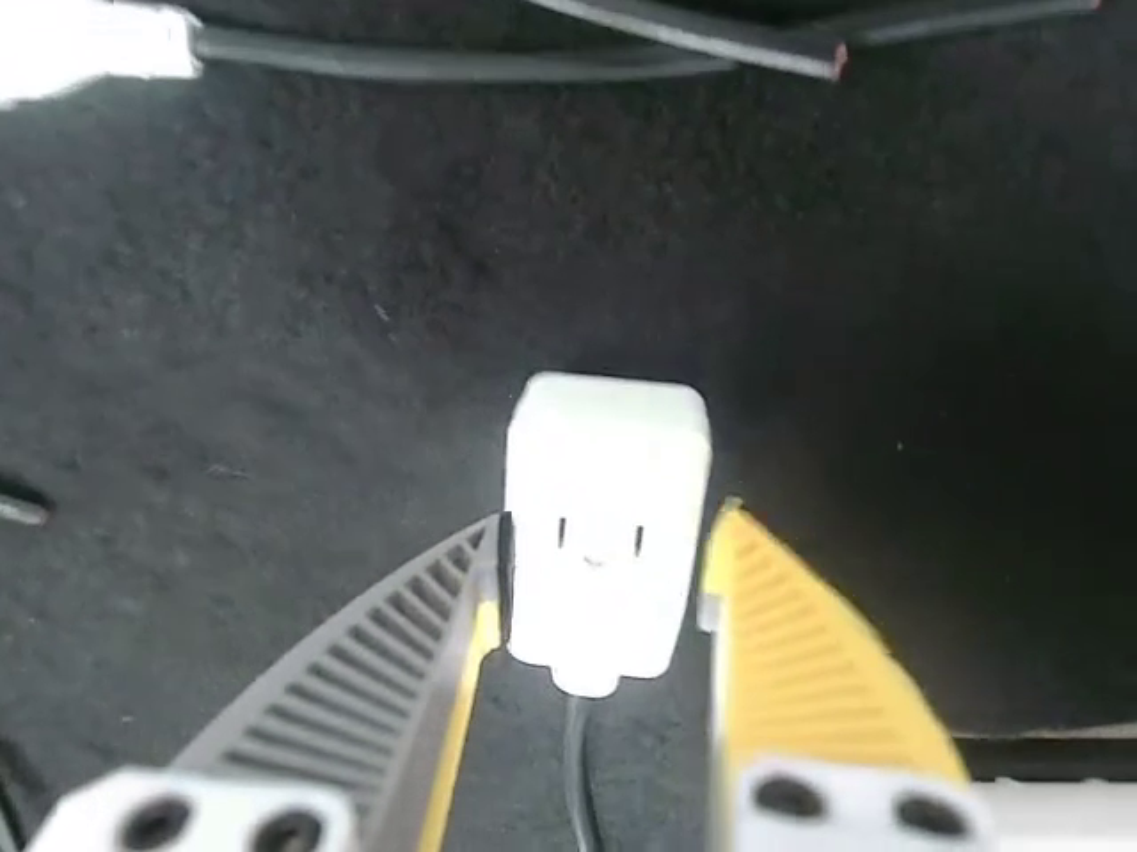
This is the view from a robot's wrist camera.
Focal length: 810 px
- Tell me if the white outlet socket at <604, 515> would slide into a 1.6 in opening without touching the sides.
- yep
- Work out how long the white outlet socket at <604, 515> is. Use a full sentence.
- Along its longest axis, the white outlet socket at <604, 515> measures 2 in.
